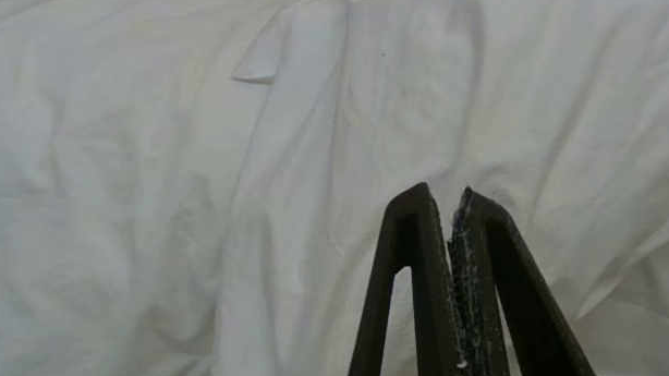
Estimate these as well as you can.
In this image, the depth of the point at (236, 266) is roughly 0.447 m.
In this image, the depth of the point at (354, 195) is roughly 0.419 m.
In this image, the depth of the point at (5, 292) is roughly 0.479 m.
In this image, the depth of the point at (73, 267) is roughly 0.478 m.
In this image, the depth of the point at (389, 59) is roughly 0.434 m.
In this image, the depth of the point at (24, 192) is roughly 0.491 m.
The range from the camera to the point at (1, 132) is 0.507 m.
Straight-line distance, the point at (236, 266) to the point at (24, 192): 0.160 m.
